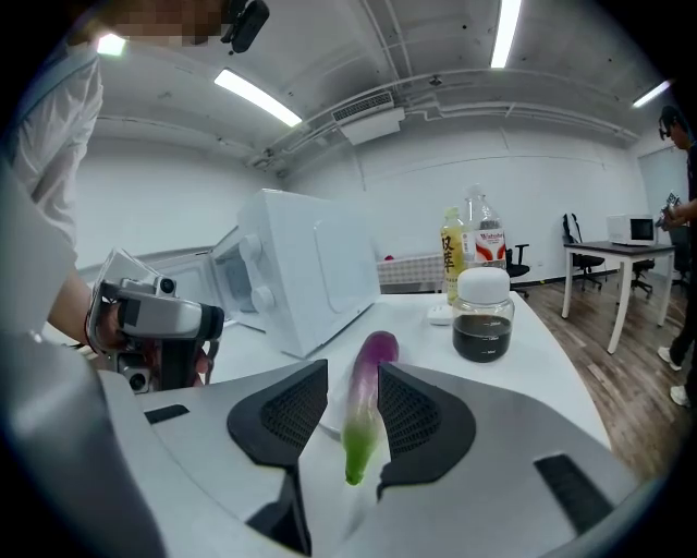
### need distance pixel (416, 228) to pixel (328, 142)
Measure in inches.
90.9 in

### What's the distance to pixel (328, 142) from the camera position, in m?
2.555 m

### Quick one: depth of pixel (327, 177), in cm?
284.1 cm

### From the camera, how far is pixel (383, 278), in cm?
187.4 cm

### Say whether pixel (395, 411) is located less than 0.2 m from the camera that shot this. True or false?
True

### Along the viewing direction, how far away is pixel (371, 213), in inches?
106.5 in

